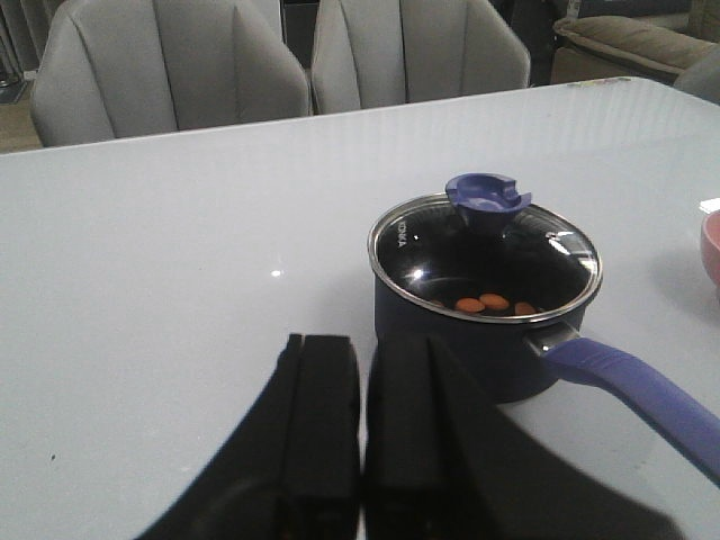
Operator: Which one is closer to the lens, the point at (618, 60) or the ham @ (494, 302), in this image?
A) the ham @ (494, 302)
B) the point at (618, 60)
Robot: A
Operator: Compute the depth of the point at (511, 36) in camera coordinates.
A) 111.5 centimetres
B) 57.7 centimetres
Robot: A
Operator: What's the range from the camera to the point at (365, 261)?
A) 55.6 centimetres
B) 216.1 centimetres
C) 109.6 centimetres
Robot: A
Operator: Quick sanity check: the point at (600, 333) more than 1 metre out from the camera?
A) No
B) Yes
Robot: A
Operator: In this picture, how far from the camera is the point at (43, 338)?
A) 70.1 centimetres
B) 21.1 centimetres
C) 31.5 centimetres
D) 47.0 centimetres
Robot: D
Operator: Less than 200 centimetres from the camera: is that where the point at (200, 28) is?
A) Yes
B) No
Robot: A
